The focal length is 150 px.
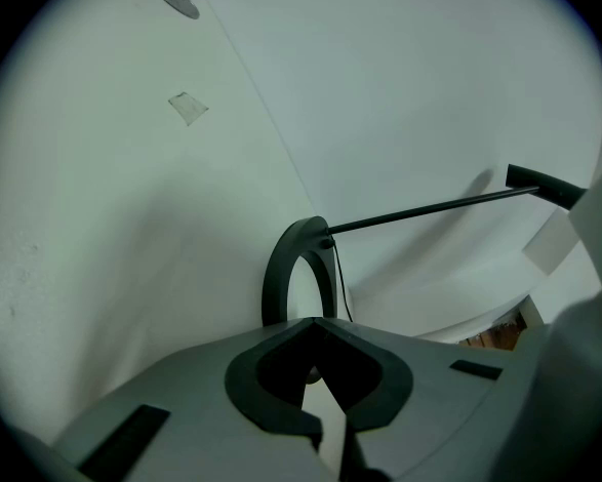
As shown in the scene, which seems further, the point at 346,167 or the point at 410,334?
the point at 410,334

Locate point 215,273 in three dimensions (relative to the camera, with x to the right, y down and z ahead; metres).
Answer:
(-0.046, 0.017, 0.077)

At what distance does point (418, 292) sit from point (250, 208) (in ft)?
1.599

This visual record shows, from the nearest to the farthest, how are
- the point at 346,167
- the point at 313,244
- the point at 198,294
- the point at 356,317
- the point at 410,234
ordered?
the point at 198,294, the point at 313,244, the point at 346,167, the point at 410,234, the point at 356,317

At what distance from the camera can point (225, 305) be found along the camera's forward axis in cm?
7.7

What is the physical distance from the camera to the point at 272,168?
0.547ft

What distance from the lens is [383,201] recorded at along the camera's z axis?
0.254 metres

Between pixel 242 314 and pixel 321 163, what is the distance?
235mm

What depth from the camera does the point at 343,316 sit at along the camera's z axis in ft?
0.996

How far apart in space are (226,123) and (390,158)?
23.0 cm

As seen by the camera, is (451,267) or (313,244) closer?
(313,244)

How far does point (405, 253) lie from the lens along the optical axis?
12.44 inches

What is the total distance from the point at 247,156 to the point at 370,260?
33.0cm

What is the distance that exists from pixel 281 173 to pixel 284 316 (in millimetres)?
162

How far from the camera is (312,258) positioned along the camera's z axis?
0.185 metres

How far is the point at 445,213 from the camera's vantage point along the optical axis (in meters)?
0.240

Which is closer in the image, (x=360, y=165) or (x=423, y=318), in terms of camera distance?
(x=360, y=165)

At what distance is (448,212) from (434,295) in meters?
0.249

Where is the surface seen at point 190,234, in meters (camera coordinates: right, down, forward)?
(-0.055, -0.003, 0.068)

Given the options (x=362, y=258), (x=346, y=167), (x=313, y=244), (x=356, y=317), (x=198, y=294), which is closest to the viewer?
(x=198, y=294)

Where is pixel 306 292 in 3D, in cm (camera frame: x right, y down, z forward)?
(0.5, 5.8, 16.7)

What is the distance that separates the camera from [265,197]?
0.139 meters

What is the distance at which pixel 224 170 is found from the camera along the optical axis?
0.322 feet
